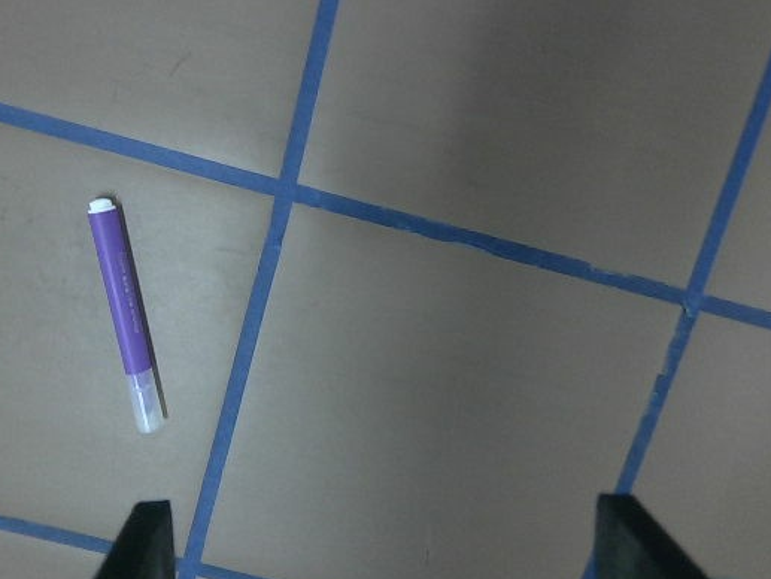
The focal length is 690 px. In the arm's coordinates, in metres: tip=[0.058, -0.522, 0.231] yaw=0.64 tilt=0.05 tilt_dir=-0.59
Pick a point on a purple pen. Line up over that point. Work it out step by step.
Purple pen: at (115, 257)
Spot straight below the gripper: (343, 297)
Error right in the picture: about -0.124 m
Error up in the picture: about 0.028 m
Picture right, in the arm's axes = (cos(yaw), sin(yaw)) = (cos(0.64), sin(0.64)) = (0.802, 0.597)
Picture up, in the arm's axes = (-sin(yaw), cos(yaw)) = (-0.597, 0.802)
Move = error right * picture right + error up * picture up = -0.124 * (0.802, 0.597) + 0.028 * (-0.597, 0.802) = (-0.116, -0.052) m
Target = tip + move = (0.058, -0.522) + (-0.116, -0.052) = (-0.058, -0.574) m
Length of the move = sqrt((-0.116)^2 + (-0.052)^2) = 0.127 m
Already lined up (within 0.02 m)? 0.127 >= 0.02, so no
